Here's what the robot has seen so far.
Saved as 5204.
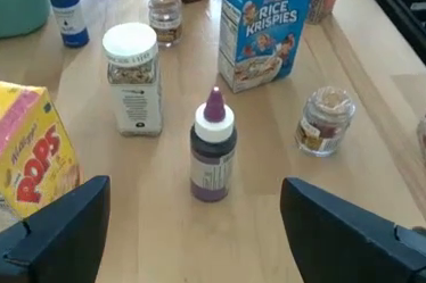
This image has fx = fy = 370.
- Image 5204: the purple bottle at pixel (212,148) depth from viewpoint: 268 millimeters.
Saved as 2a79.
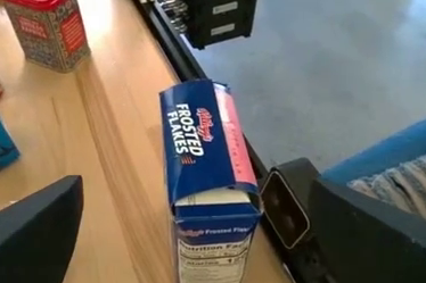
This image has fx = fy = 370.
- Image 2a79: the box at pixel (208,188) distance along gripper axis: 36 millimeters.
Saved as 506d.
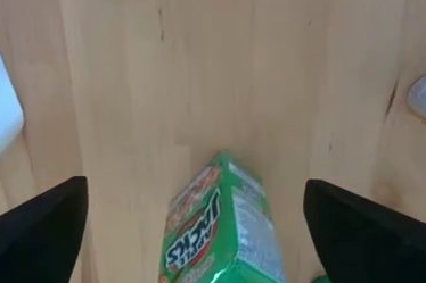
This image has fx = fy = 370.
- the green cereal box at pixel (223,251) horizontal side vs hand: Right.
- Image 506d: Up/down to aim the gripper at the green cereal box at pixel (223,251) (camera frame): Down.
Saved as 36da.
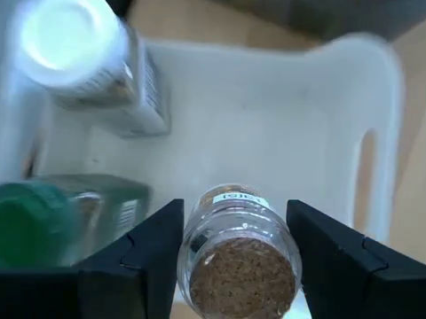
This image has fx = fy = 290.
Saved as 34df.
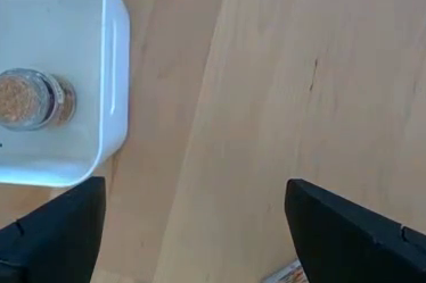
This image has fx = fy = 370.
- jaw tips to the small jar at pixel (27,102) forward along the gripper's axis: 116 millimeters.
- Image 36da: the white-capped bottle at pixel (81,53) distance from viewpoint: 113 millimeters.
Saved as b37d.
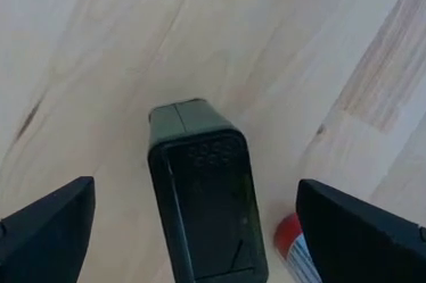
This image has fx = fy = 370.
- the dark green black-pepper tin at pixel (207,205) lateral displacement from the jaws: Right by 5 millimeters.
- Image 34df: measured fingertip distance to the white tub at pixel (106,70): 112 millimeters.
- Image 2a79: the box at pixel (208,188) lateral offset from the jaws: Right by 9 millimeters.
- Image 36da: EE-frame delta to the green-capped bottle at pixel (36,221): Left by 75 millimeters, down by 3 millimeters, back by 2 millimeters.
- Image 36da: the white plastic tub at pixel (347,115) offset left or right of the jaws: Right by 93 millimeters.
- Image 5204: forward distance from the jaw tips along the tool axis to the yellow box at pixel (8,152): 114 millimeters.
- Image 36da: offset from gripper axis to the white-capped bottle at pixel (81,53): Left by 60 millimeters, up by 57 millimeters.
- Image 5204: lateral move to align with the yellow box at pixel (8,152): Left by 106 millimeters.
